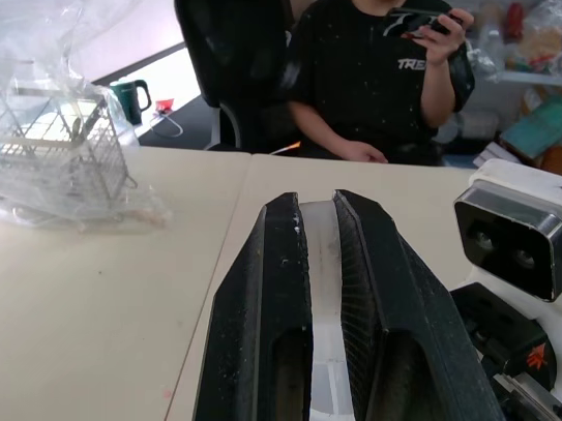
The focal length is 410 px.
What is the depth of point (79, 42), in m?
0.371
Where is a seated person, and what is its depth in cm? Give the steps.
Pixel: (379, 59)
Edges: (291, 41), (466, 46)
Span in the image = sqrt((466 - 291)^2 + (46 - 41)^2) = 175 px
Actual span: about 45.3 cm
Distance from the camera = focal length * actual span / span in the image = 410 * 45.3 / 175 = 106.1 cm
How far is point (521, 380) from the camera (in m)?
0.145
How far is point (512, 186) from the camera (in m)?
0.154
